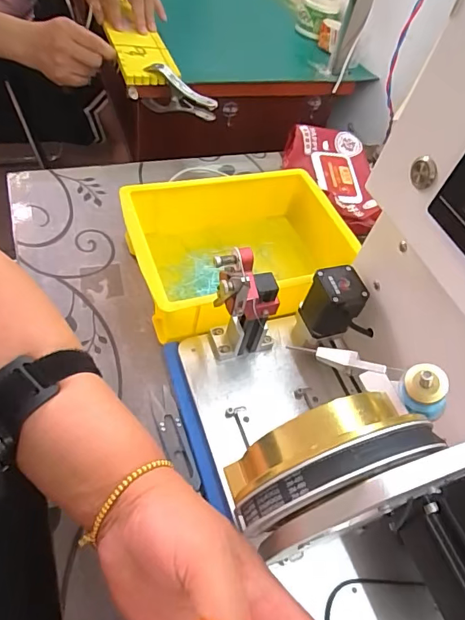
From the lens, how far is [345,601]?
0.33 m

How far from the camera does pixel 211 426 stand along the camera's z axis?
1.313 feet

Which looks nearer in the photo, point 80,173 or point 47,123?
point 80,173

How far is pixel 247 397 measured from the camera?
1.362 feet

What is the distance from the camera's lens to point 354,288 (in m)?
0.40

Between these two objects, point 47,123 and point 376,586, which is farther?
point 47,123

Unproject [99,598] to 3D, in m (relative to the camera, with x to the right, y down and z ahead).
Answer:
(-0.097, 0.210, 0.326)

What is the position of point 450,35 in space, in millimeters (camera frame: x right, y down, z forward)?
(127, -160, 250)

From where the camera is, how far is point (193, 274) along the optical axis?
1.645 feet

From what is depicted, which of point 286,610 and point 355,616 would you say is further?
point 355,616

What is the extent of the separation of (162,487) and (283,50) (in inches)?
51.92

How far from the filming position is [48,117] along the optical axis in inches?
39.84

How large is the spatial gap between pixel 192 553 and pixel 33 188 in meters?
0.51

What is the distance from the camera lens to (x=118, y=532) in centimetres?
23.9

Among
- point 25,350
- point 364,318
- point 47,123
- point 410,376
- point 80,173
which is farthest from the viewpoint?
point 47,123

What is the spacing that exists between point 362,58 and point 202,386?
26.16 inches

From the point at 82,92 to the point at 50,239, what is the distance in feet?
1.93

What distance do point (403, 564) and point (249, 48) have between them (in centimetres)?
136.3

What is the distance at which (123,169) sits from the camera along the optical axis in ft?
2.04

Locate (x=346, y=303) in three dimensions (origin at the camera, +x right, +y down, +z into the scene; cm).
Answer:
(10.1, -0.7, 39.0)

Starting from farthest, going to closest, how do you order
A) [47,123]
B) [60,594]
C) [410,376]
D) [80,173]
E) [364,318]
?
[47,123], [80,173], [364,318], [60,594], [410,376]

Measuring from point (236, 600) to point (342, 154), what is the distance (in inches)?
23.23

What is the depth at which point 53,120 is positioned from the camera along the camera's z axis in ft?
3.35
